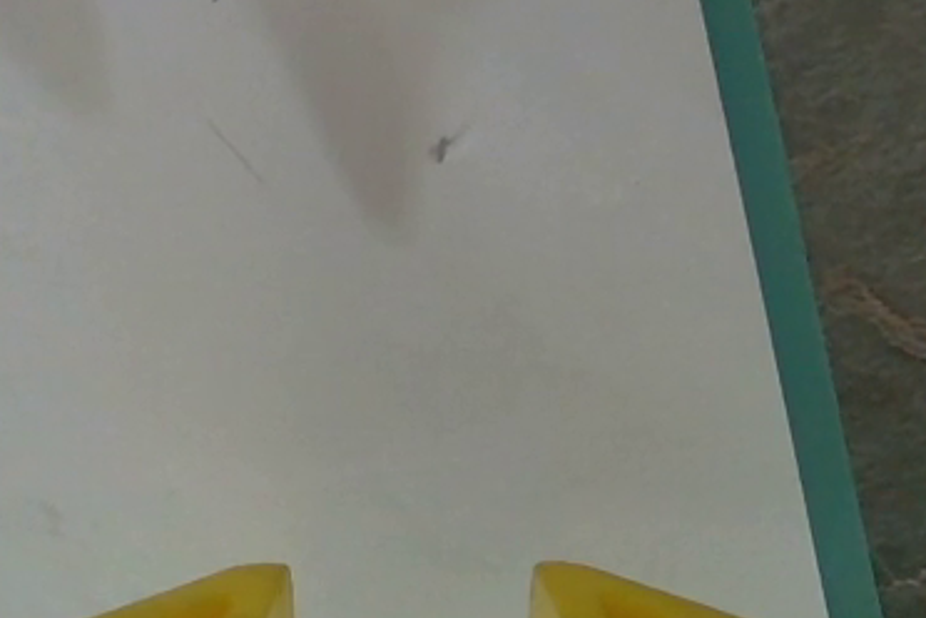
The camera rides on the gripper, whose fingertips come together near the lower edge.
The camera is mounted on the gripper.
**Question:** What's the lateral misalignment of the white paper at (227,155) relative to the jaws, in mm? Positive means right.
**Answer:** -20

**Question:** If the hand keeps moving straight where it points, how far until the fingertips are level with the white paper at (227,155), in mm?
**Answer:** 29

**Question:** Report the white paper at (227,155)'s offset above or below the gripper's aim line in the gripper's own frame. (Unit: mm) Count down as positive.
**Answer:** -36

